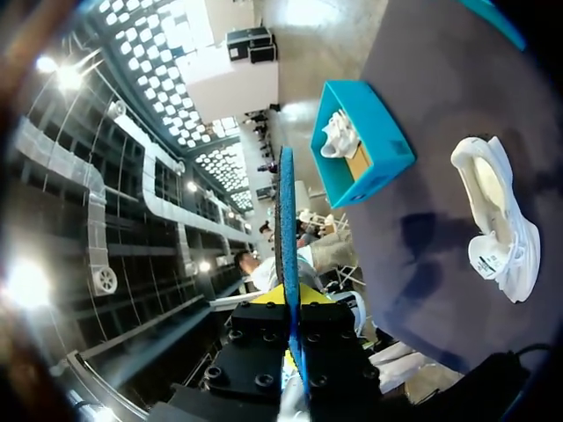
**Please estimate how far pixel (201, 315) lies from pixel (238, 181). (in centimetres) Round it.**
about 582 centimetres

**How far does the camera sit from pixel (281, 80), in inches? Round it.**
about 172 inches

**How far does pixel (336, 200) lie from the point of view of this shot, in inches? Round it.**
about 28 inches

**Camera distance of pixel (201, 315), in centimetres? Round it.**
about 528 centimetres

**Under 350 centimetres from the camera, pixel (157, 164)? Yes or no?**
no

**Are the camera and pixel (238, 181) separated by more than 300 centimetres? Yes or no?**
yes

